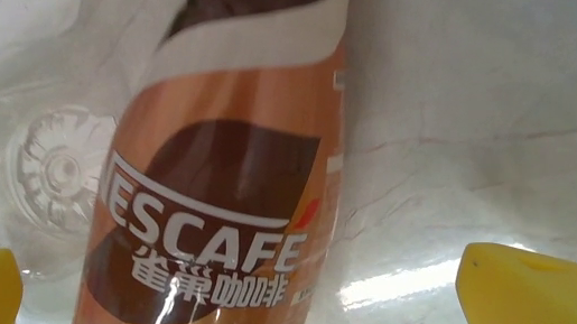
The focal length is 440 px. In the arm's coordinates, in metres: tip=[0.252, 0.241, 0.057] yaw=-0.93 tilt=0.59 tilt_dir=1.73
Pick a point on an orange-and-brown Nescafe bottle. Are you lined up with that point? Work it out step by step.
Orange-and-brown Nescafe bottle: at (214, 218)
Going straight down, the gripper lands at: (237, 268)
Offset right in the image ≈ 0.000 m
Offset up in the image ≈ 0.015 m
Image right, in the arm's axes = (cos(yaw), sin(yaw)) = (cos(-0.93), sin(-0.93)) = (0.598, -0.802)
Image up, in the arm's axes = (-sin(yaw), cos(yaw)) = (0.802, 0.598)
Move = offset right × image right + offset up × image up = 0.000 × (0.598, -0.802) + 0.015 × (0.802, 0.598) = (0.012, 0.009) m
New position = tip + move = (0.252, 0.241) + (0.012, 0.009) = (0.264, 0.250) m
Length of the move = √(0.012² + 0.009²) = 0.015 m
Lined up (within 0.02 m)? 0.015 < 0.02, so yes
